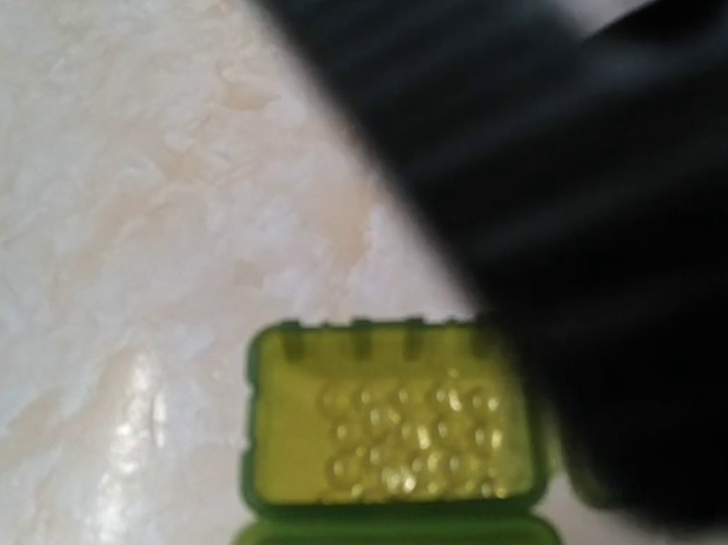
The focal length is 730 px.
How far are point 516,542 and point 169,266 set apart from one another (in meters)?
0.148

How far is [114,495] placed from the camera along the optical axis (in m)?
0.164

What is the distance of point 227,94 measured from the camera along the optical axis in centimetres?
25.1

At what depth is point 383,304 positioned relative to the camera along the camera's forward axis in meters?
0.194

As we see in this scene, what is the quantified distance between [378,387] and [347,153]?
0.472ft

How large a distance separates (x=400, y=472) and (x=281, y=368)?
2.1cm

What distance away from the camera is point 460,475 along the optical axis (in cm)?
8.9

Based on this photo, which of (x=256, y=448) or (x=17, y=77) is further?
(x=17, y=77)

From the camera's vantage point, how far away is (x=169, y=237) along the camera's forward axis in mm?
212

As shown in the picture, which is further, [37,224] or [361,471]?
[37,224]

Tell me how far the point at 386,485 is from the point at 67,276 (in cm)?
14.9

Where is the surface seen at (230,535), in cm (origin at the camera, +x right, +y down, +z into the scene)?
(-3.0, 5.9, 15.8)

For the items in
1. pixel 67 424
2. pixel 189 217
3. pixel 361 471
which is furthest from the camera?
pixel 189 217

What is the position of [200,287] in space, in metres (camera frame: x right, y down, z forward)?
(-0.045, 0.004, 0.200)

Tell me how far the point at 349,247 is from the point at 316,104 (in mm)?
64

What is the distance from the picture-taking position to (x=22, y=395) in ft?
0.594

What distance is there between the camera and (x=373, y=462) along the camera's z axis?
0.090 meters

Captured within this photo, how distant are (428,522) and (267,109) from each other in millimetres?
188

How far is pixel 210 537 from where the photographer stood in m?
0.157

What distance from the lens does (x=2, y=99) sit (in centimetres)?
25.8

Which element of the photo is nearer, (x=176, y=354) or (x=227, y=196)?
(x=176, y=354)

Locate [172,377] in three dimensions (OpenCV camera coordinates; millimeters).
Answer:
(-49, 27, 183)

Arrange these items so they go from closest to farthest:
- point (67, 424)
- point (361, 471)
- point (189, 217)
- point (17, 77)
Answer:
1. point (361, 471)
2. point (67, 424)
3. point (189, 217)
4. point (17, 77)
